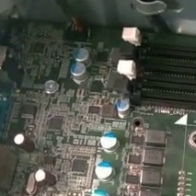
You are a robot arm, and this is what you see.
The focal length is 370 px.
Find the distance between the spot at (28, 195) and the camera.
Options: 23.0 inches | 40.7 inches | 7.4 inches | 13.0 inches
7.4 inches
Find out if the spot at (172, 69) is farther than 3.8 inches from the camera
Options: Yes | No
Yes
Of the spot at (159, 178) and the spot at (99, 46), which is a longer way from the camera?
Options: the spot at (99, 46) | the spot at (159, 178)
the spot at (99, 46)
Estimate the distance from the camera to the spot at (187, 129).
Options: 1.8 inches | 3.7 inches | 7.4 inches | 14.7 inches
7.4 inches
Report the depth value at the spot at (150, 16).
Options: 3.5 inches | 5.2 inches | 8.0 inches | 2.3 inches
8.0 inches
